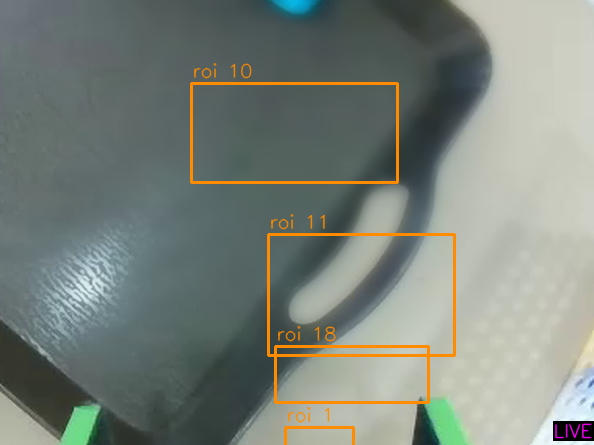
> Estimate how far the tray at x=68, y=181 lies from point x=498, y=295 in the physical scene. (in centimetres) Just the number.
22.7
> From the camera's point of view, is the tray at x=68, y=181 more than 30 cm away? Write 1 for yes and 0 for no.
0
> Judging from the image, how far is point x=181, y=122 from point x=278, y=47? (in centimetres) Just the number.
6.6
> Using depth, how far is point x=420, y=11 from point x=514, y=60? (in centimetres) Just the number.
7.7
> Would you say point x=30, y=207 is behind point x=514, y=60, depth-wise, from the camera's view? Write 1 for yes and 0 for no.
0
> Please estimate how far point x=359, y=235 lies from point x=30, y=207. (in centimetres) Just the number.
15.7
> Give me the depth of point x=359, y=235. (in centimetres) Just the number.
27.4
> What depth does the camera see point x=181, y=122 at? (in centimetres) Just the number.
26.7
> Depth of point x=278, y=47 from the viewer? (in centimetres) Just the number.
28.6
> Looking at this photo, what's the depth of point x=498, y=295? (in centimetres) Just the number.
29.2
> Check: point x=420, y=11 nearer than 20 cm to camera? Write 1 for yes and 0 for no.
0
